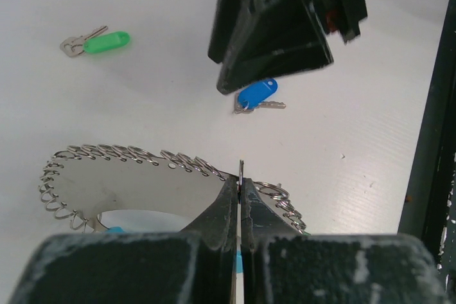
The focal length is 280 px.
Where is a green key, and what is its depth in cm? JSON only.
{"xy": [112, 40], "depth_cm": 29.4}
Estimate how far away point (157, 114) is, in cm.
27.6
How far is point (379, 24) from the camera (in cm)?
34.3
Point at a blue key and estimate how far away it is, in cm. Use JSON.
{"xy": [257, 92], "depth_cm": 28.1}
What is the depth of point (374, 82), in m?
0.312
